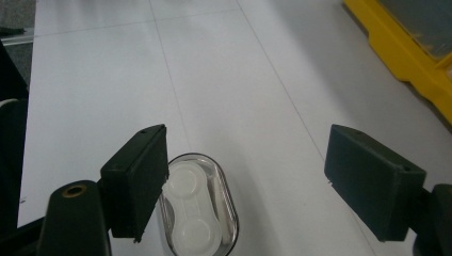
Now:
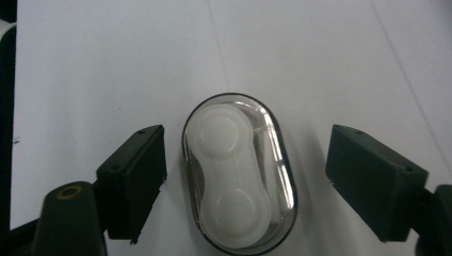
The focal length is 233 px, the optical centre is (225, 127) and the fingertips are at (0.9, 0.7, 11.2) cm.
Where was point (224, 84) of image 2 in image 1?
[187, 147]
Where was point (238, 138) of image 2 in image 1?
[197, 183]
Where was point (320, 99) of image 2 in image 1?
[252, 153]
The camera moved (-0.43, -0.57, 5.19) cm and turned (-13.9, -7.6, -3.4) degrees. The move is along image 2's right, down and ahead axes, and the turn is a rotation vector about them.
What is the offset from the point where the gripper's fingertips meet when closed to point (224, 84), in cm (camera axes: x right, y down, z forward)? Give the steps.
Same point in image 1: (187, 147)
Lens distortion: small
With the camera's turn undone = (187, 147) rotated by (13.9, 7.6, 3.4) degrees = (219, 89)
Shift in x = 219 - 224 = -5 px, too small to triangulate
Depth by eye: about 12.2 cm
Right of the camera = (x - centre x) * depth / focal length = (224 - 225) * 12.2 / 233 = -0.1 cm
Down from the camera = (y - centre y) * depth / focal length = (84 - 127) * 12.2 / 233 = -2.3 cm
Offset = (right, down, depth) - fingertips = (-0.1, -2.3, 12.2) - (0.9, 0.7, 11.2) = (-1.0, -3.0, 1.0) cm
Would closing now pinch that exact spot? no
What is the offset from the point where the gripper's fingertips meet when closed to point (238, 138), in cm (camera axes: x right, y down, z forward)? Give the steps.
Same point in image 1: (197, 183)
Lens distortion: small, but there's too little parallax to triangulate reliably
Depth by eye: about 9.6 cm
Right of the camera = (x - centre x) * depth / focal length = (238 - 225) * 9.6 / 233 = 0.5 cm
Down from the camera = (y - centre y) * depth / focal length = (138 - 127) * 9.6 / 233 = 0.5 cm
Offset = (right, down, depth) - fingertips = (0.5, 0.5, 9.6) - (0.9, 0.7, 11.2) = (-0.4, -0.2, -1.6) cm
Would closing now pinch that exact spot? yes
